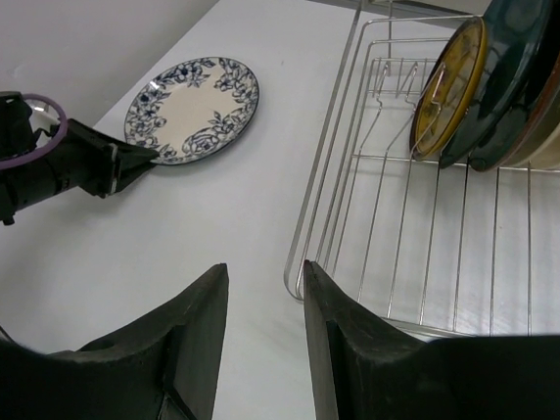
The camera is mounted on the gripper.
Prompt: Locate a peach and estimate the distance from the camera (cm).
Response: I can't spot any peach.

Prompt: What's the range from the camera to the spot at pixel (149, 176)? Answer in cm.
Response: 56.1 cm

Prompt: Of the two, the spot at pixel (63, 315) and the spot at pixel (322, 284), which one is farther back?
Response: the spot at pixel (63, 315)

